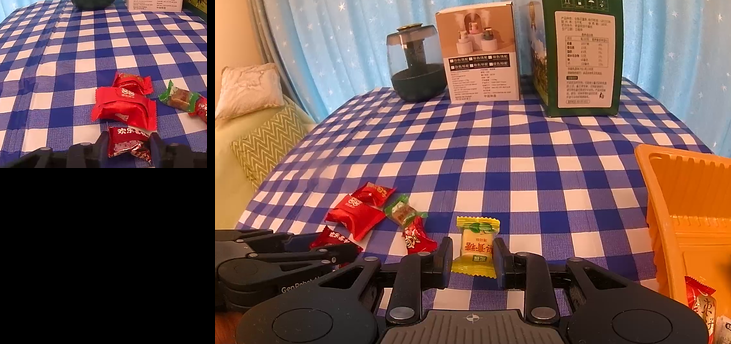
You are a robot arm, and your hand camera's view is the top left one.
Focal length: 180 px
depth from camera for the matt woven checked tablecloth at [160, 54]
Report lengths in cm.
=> 26.5 cm.
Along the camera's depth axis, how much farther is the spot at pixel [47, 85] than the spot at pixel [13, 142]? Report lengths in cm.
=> 5.9 cm.
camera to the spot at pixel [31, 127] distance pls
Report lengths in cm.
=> 18.8 cm.
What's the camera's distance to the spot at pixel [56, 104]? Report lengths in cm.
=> 21.0 cm.
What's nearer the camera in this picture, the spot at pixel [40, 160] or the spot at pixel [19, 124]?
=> The spot at pixel [40, 160].
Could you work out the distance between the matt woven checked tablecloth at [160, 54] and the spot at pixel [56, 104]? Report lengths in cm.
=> 16.5 cm.
